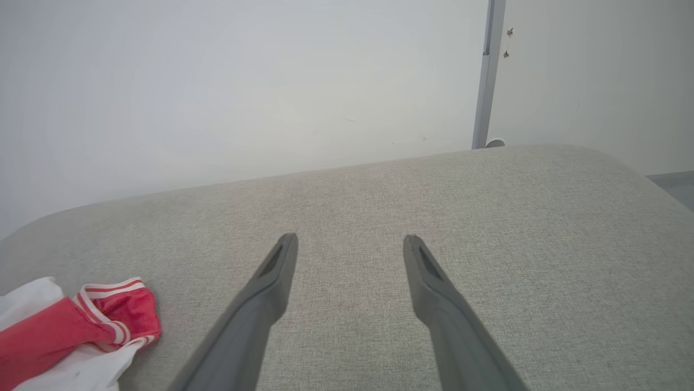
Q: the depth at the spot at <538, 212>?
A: 28.0 cm.
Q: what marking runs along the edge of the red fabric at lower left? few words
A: red and white stripes
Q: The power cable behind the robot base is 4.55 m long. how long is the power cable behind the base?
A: The power cable is 4.55 m long.
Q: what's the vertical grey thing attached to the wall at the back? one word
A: Strip
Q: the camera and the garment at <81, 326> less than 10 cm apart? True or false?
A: False.
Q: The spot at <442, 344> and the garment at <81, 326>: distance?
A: 25.5 cm.
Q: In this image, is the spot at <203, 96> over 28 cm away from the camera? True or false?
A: True.
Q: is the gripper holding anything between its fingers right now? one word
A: No
